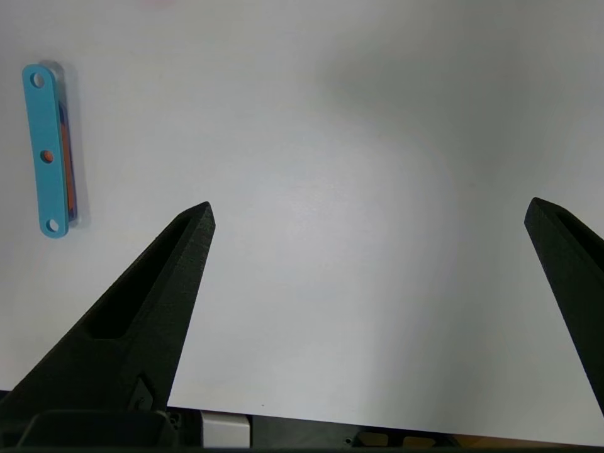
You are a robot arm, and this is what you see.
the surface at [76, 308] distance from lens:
34.4 cm.
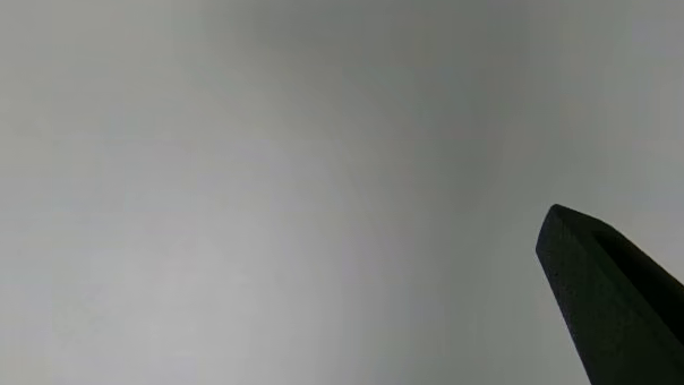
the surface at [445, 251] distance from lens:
33.3 cm.
